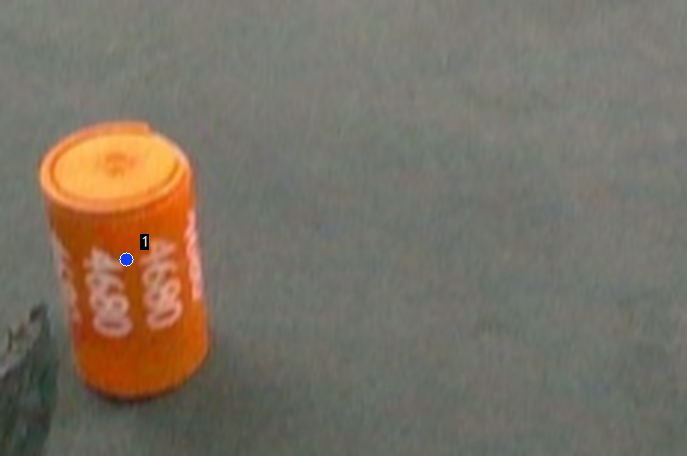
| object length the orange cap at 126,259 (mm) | 91 |
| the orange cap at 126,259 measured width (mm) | 43 |
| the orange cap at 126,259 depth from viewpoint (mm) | 361 |
